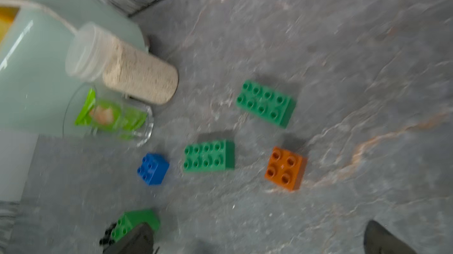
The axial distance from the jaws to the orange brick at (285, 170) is 9.9 centimetres.
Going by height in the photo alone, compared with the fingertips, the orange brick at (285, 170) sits higher.
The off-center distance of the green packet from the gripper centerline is 23.0 centimetres left.
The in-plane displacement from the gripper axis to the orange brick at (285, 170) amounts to 2.4 centimetres right and 5.5 centimetres down.
